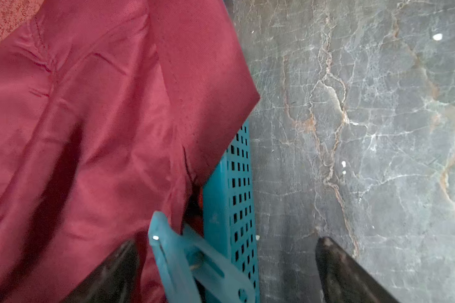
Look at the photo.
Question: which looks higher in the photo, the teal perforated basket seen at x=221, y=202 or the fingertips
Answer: The teal perforated basket seen at x=221, y=202.

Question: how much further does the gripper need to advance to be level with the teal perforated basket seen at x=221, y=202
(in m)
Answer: 0.010 m.

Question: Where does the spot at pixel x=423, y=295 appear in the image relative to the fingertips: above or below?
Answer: Below.

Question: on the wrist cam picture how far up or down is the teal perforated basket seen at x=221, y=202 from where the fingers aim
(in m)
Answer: Up 0.016 m.

